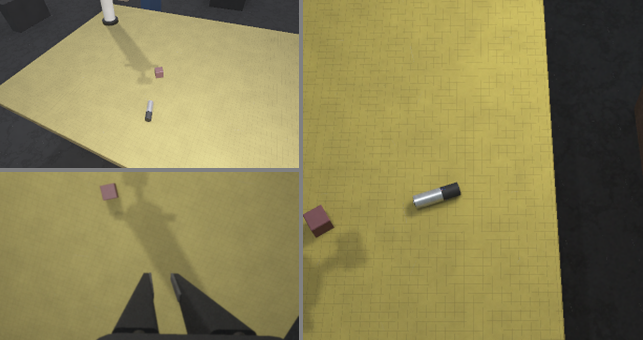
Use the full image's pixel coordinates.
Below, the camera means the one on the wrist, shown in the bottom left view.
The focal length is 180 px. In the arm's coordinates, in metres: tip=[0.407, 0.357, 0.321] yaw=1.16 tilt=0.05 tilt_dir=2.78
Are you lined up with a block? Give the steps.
Block: at (109, 191)
Going straight down, the gripper lands at: (146, 221)
Error right in the image ~ -0.081 m
Error up in the image ~ 0.065 m
Image right, in the arm's axes = (cos(yaw), sin(yaw)) = (cos(1.16), sin(1.16)) = (0.399, 0.917)
Image up, in the arm's axes = (-sin(yaw), cos(yaw)) = (-0.917, 0.399)
Move = error right * image right + error up * image up = -0.081 * (0.399, 0.917) + 0.065 * (-0.917, 0.399) = (-0.092, -0.048) m
Target = tip + move = (0.407, 0.357) + (-0.092, -0.048) = (0.315, 0.309) m
Distance to move = sqrt((-0.092)**2 + (-0.048)**2) = 0.104 m
Lined up (within 0.02 m)? 0.104 >= 0.02, so no
